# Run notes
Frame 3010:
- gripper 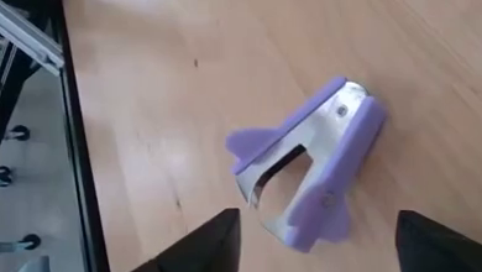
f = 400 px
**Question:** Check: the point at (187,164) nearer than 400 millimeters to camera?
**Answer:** yes

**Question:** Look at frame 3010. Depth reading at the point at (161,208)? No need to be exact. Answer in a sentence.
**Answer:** It's roughly 229 millimeters from the lens.

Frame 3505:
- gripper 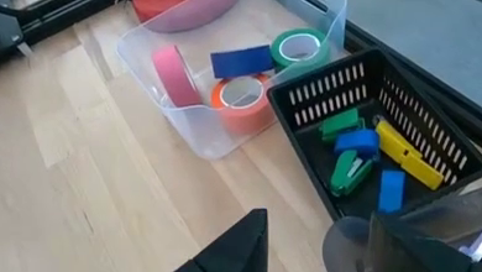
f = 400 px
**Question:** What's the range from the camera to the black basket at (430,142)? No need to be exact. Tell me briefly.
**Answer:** About 303 millimeters from the camera.

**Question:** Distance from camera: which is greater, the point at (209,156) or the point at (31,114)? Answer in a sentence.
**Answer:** The more distant is the point at (31,114).

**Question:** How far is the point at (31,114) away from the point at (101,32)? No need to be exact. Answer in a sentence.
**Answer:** I'd say 152 millimeters.

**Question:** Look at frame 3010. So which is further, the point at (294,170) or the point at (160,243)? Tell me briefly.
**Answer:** Looks like the point at (160,243).

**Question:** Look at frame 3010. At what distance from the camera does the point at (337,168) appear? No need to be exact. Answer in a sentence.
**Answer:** I'd estimate 122 millimeters.

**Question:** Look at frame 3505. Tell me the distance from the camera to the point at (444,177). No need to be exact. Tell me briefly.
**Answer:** Roughly 296 millimeters from the viewpoint.

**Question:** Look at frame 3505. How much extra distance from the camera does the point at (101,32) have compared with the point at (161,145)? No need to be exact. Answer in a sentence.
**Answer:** My estimate is 167 millimeters.

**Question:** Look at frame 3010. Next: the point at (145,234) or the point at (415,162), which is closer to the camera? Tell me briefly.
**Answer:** Looks like the point at (415,162).

